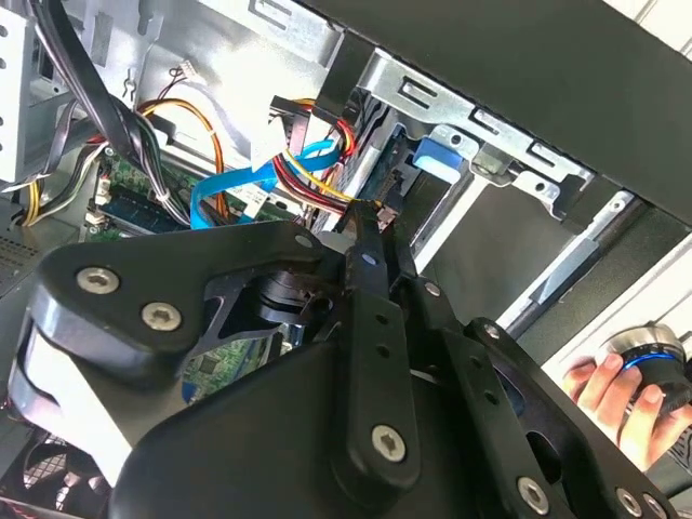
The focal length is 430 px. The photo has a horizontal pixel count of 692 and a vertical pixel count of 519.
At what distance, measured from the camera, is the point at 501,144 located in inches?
5.26

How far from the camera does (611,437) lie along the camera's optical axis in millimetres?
370

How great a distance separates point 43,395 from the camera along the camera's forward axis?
7.4cm

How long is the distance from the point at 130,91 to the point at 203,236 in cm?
18.9

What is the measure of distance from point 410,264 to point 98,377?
95 mm

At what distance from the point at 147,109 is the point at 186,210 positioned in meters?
0.077

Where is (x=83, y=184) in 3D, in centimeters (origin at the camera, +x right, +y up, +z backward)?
(-19.8, 5.6, -32.3)

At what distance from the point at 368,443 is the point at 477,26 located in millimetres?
106

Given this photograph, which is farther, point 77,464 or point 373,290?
point 77,464

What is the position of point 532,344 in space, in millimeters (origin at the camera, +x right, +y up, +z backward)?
(76, -35, -172)

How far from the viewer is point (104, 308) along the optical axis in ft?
0.216

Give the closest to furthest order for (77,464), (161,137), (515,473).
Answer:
(515,473) < (161,137) < (77,464)

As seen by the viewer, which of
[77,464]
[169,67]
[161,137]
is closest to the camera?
[169,67]

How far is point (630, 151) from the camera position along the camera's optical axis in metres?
0.127

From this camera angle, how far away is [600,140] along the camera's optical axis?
0.126 metres

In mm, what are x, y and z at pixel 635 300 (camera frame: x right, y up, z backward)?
(257, -37, -375)

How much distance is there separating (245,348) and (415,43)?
341 mm

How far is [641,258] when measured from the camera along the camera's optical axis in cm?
14.7

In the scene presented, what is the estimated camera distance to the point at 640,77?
11.6 centimetres

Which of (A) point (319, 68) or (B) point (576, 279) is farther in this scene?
(A) point (319, 68)

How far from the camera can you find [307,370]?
0.255 feet

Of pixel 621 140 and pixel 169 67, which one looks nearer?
pixel 621 140

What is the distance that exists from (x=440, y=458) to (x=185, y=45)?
0.953ft
